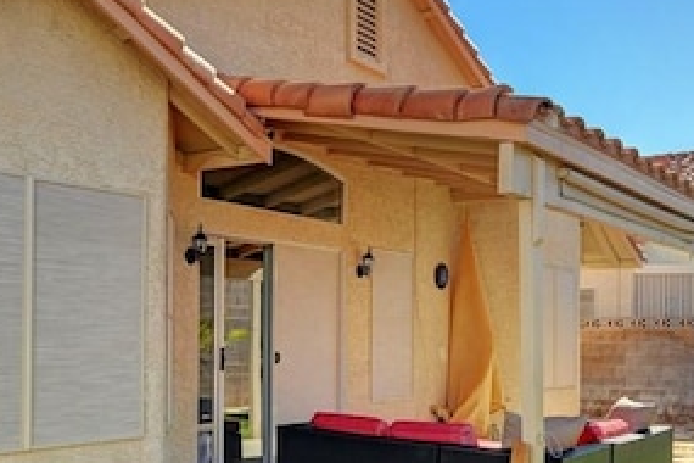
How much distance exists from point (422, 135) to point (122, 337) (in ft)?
12.5

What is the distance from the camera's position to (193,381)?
10.6 meters

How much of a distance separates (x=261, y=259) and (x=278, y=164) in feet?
4.55

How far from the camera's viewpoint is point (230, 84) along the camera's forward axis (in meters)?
10.1

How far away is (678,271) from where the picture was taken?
81.4 feet

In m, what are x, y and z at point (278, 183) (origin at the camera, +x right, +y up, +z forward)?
(-0.95, 0.65, 12.01)

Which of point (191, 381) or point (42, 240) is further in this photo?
point (191, 381)

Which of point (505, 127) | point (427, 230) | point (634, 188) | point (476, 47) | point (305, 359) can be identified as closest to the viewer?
point (505, 127)

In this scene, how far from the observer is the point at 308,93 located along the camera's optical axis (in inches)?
359

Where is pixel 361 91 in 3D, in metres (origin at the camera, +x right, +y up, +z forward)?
(0.18, 1.42, 8.65)

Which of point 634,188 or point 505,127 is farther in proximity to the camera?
point 634,188

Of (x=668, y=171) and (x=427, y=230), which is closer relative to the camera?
(x=668, y=171)

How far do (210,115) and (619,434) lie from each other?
234 inches

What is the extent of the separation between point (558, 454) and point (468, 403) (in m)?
6.38

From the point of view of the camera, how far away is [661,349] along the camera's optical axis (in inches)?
800

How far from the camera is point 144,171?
9.11 m

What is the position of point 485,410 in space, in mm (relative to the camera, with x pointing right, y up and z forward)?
(2488, -3191, 14075)

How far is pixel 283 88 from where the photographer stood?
940cm

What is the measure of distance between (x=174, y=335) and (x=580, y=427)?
517 centimetres

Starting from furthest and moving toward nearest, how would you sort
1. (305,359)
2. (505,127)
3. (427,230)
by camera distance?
(427,230)
(305,359)
(505,127)

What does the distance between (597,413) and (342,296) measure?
34.5ft

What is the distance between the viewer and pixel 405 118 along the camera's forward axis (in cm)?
814

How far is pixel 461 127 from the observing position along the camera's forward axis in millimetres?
7775
